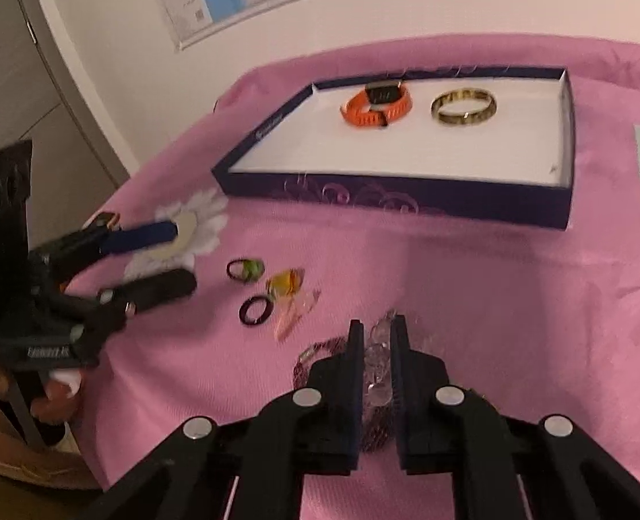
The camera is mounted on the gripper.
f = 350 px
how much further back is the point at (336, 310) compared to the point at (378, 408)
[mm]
Approximately 52 mm.

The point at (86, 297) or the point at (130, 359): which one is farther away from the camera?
The point at (130, 359).

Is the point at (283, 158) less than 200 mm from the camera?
No.

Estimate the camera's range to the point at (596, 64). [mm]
Approximately 243 mm.

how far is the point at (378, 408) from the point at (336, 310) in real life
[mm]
Approximately 66 mm.

